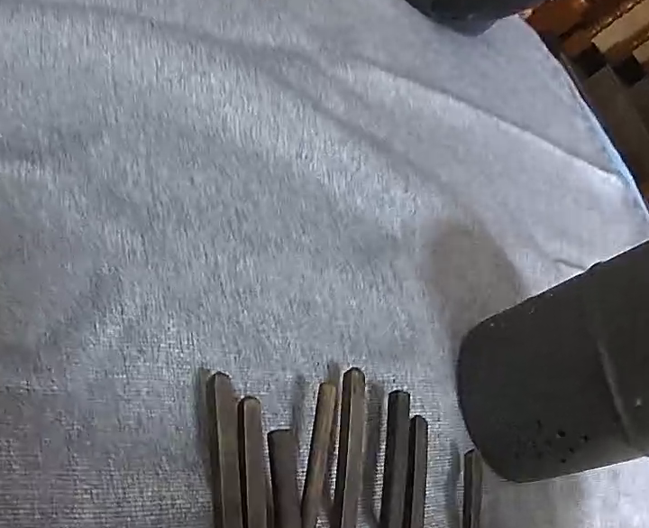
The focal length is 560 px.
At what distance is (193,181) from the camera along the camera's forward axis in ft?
0.63

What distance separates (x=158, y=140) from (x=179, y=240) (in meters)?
0.04

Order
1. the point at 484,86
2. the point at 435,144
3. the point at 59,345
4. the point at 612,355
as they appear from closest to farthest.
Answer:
the point at 59,345 → the point at 612,355 → the point at 435,144 → the point at 484,86

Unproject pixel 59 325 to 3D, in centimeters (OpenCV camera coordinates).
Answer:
(-7.3, 1.5, 14.1)

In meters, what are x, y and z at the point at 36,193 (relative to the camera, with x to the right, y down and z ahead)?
(-0.086, -0.026, 0.156)

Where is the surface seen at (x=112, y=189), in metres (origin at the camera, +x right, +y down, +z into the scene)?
(-0.067, -0.027, 0.172)

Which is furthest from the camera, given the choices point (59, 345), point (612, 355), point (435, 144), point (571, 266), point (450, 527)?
point (571, 266)

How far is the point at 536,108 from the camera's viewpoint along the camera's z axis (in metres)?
0.45

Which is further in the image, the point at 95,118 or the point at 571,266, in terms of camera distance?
the point at 571,266

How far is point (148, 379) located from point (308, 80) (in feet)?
0.56

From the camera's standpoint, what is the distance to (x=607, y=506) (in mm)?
268

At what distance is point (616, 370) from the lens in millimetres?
166

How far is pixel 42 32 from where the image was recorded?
0.19 meters

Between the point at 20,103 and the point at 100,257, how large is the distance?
69 millimetres

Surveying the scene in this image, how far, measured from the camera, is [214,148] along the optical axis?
0.675 feet

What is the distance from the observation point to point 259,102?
0.23 m

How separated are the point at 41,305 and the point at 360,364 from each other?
0.11 m

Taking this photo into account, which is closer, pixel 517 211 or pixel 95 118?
pixel 95 118

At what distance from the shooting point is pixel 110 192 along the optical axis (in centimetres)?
17.1

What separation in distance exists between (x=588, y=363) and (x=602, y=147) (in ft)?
1.45

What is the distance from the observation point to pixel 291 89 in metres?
0.25

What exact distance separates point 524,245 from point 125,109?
8.89 inches

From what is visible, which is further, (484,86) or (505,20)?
(505,20)
